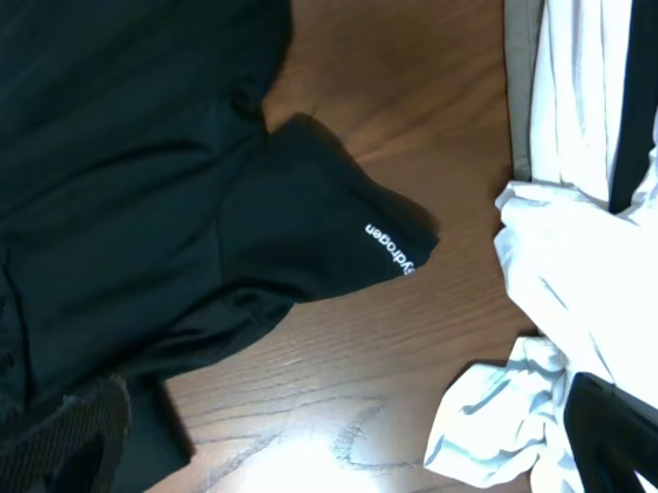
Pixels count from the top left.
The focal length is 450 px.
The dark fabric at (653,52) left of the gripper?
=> No.
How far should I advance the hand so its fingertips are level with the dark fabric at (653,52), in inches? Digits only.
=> 10.6
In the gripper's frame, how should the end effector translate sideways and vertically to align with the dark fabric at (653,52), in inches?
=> 8.5 right, 2.6 up
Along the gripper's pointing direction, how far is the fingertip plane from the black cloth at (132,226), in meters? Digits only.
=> 0.251
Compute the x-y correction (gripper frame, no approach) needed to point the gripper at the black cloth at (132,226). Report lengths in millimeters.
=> 170 left, 61 down
